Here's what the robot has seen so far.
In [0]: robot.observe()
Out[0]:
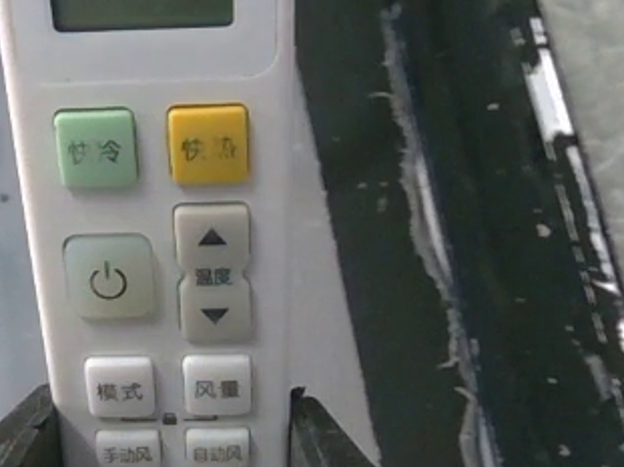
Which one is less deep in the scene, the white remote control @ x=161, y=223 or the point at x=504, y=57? white remote control @ x=161, y=223
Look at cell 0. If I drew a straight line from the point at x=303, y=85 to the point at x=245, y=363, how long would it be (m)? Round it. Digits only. 0.31
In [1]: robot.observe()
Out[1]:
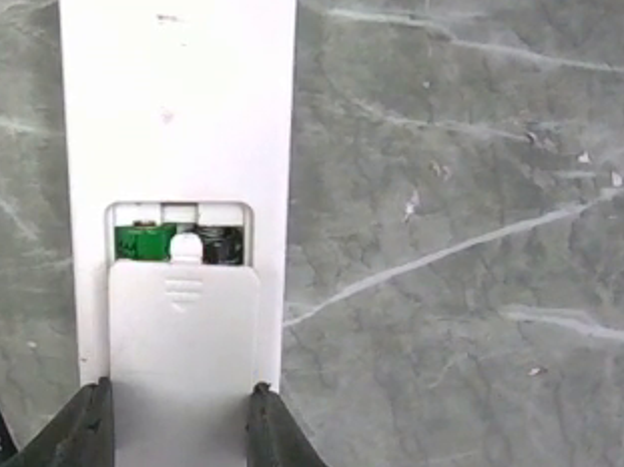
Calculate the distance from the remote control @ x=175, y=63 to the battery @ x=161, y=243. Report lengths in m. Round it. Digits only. 0.03
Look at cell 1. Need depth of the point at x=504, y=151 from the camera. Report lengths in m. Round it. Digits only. 0.17
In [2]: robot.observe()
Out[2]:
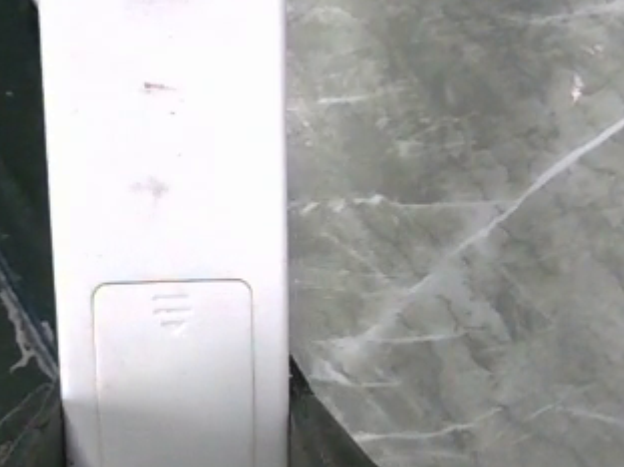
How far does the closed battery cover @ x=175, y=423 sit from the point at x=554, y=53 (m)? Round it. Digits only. 0.12
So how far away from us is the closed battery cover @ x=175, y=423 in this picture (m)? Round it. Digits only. 0.13
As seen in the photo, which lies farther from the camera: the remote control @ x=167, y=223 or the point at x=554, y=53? point at x=554, y=53
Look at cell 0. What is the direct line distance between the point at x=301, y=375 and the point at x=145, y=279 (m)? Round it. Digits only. 0.29
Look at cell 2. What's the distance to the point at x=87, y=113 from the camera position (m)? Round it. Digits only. 0.12
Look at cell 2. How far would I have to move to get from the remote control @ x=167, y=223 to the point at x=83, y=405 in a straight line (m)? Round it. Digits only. 0.03
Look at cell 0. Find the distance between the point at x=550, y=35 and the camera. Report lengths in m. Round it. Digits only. 0.33
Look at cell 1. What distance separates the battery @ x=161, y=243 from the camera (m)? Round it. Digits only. 0.14
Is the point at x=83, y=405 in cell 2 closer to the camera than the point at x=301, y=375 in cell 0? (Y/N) Y
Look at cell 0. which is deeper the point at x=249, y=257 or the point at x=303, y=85 point at x=303, y=85
